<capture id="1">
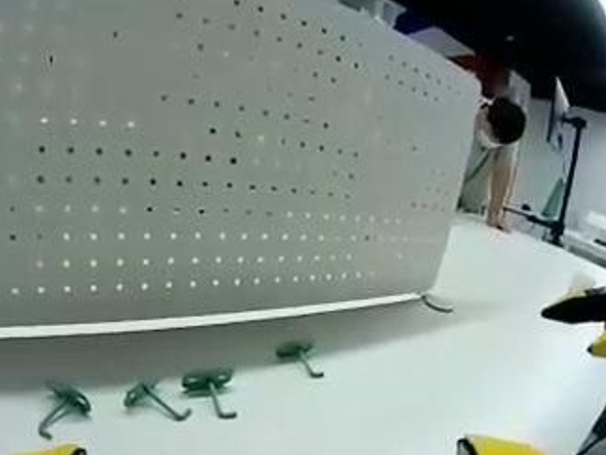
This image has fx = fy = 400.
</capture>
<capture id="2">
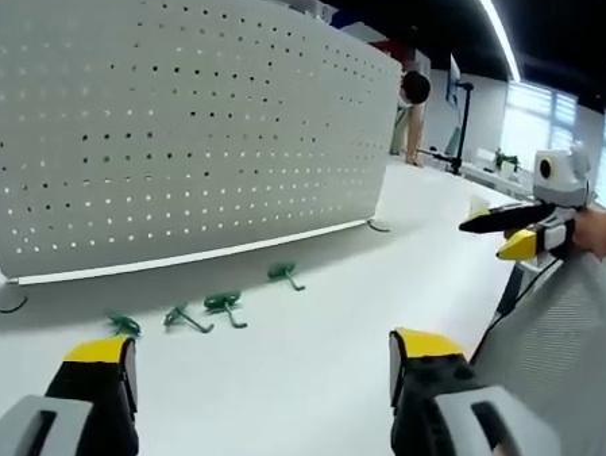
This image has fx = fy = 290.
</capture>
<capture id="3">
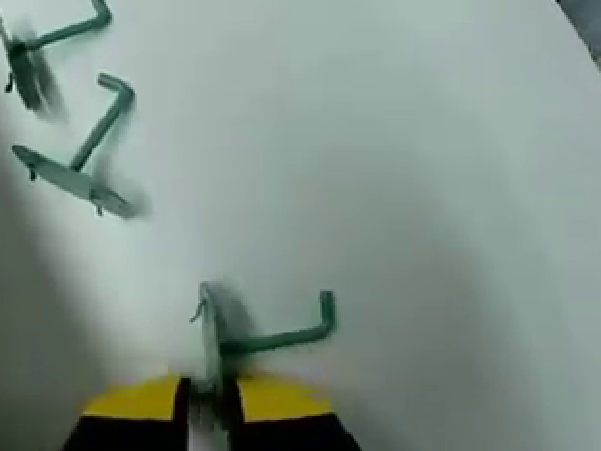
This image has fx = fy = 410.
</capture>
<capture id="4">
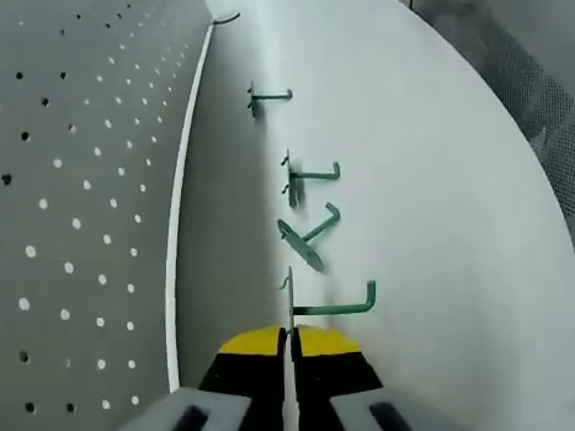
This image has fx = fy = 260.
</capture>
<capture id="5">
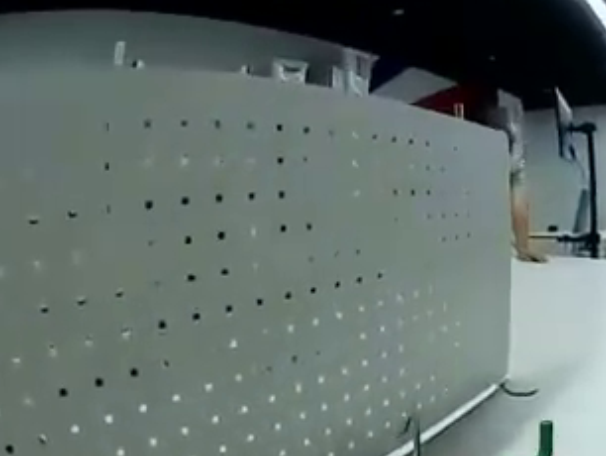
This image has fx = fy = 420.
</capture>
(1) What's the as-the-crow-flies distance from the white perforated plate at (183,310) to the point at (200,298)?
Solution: 1.5 cm
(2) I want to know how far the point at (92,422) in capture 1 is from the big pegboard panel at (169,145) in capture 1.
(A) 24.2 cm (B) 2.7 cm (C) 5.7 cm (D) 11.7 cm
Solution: A
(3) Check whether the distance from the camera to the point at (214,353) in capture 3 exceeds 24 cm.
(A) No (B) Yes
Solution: A
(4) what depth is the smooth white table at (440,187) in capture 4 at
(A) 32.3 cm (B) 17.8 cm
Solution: B
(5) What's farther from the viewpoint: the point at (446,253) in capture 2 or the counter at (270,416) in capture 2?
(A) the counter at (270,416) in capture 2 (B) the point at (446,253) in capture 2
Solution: B
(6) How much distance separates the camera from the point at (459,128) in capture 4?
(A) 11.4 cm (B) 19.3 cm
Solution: B
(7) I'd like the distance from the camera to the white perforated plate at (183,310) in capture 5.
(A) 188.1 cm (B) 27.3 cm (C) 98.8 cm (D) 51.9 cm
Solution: B
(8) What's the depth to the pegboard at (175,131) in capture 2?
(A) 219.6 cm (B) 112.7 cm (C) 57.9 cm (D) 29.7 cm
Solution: D
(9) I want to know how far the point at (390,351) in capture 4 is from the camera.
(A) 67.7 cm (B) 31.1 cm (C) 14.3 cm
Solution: C
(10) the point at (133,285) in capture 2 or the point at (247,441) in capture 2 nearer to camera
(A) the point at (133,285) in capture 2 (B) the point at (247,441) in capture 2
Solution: B
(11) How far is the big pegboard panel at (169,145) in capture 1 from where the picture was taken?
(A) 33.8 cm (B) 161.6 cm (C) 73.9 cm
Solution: A
